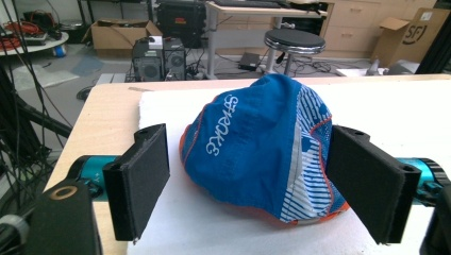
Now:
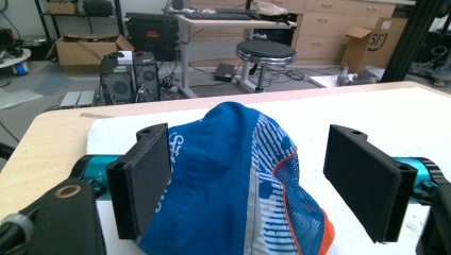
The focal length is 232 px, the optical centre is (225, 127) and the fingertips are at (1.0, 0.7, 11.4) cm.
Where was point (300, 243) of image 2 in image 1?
[332, 188]
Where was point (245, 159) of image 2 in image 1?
[291, 115]
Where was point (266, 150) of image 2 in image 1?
[305, 114]
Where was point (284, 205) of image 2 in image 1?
[319, 158]
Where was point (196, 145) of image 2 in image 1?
[248, 104]
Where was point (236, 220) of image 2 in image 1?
[283, 161]
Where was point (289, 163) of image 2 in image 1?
[324, 127]
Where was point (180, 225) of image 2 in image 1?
[236, 164]
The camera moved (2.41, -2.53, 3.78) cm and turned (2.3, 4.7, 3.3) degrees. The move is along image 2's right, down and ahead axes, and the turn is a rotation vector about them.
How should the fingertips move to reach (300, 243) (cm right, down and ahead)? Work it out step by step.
Same point in image 1: (332, 188)
Lens distortion: small
Corrected for the turn = (332, 188) rotated by (-2.3, -4.7, -3.3) degrees = (314, 190)
Disparity in y = 190 - 243 = -53 px
Pixels from centre = 190 - 127 = 63 px
Depth = (focal length * move down - pixels from centre * move ahead) / disparity = (232 * (-2.53) - 63 * 3.78) / (-53) = (-586.96 - 238.14) / (-53) = -825.1 / (-53) = 15.6 cm
Right of the camera = (x - centre x) * depth / focal length = (300 - 225) * 15.6 / 232 = 5.0 cm
Down from the camera = (y - centre y) * depth / focal length = (243 - 127) * 15.6 / 232 = 7.8 cm
From the fingertips = (right, down, depth) - fingertips = (5.0, 7.8, 15.6) - (1.0, 0.7, 11.4) = (4.0, 7.1, 4.2) cm
Between the fingers? no
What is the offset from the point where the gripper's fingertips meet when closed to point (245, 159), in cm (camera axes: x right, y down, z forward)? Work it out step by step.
Same point in image 1: (291, 115)
Lens distortion: small
Corrected for the turn = (291, 115) rotated by (-2.3, -4.7, -3.3) degrees = (270, 121)
Disparity in y = 121 - 159 = -38 px
Pixels from centre = 121 - 127 = -6 px
Depth = (focal length * move down - pixels from centre * move ahead) / disparity = (232 * (-2.53) - (-6) * 3.78) / (-38) = (-586.96 - (-22.68)) / (-38) = -564.28 / (-38) = 14.8 cm
Right of the camera = (x - centre x) * depth / focal length = (245 - 225) * 14.8 / 232 = 1.3 cm
Down from the camera = (y - centre y) * depth / focal length = (159 - 127) * 14.8 / 232 = 2.0 cm
From the fingertips = (right, down, depth) - fingertips = (1.3, 2.0, 14.8) - (1.0, 0.7, 11.4) = (0.3, 1.3, 3.4) cm
Between the fingers? no
